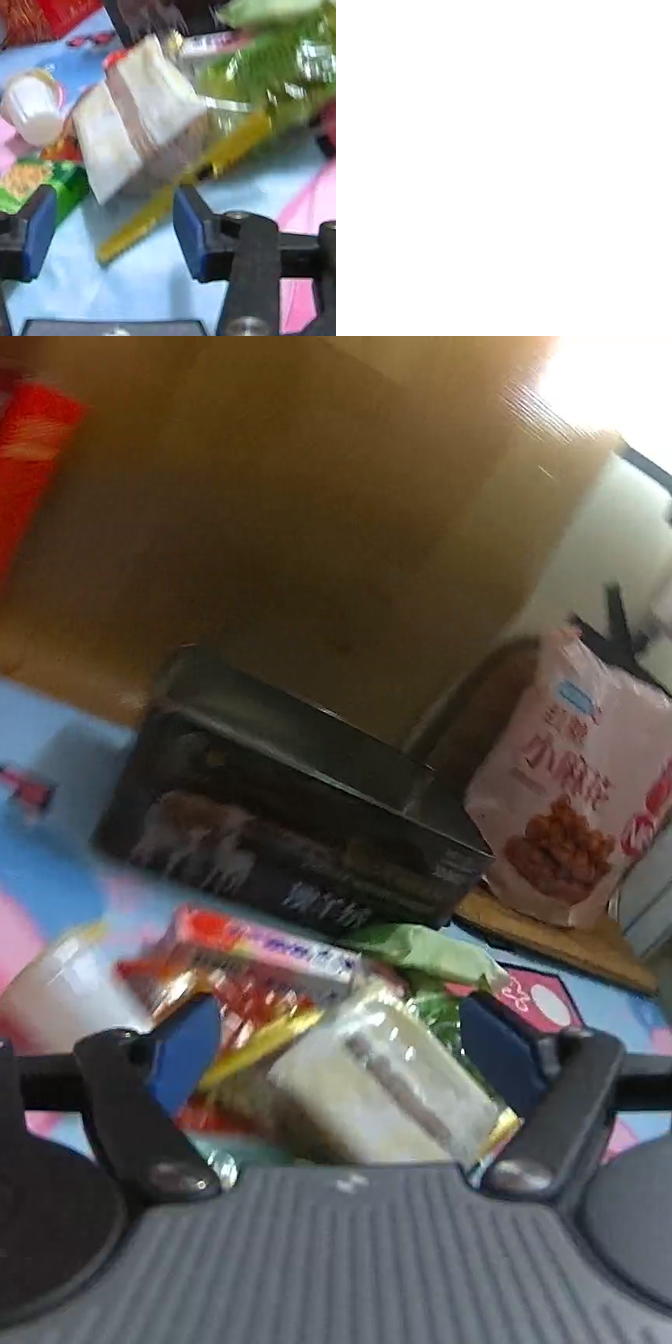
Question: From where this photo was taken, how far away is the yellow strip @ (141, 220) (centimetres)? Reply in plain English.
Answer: It's roughly 19.7 centimetres from the lens.

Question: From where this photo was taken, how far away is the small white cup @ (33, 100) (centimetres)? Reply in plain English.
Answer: It's roughly 29.6 centimetres from the lens.

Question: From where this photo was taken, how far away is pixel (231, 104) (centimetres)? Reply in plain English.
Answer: It's roughly 18.4 centimetres from the lens.

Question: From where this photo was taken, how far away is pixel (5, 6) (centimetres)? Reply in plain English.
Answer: It's roughly 50.5 centimetres from the lens.

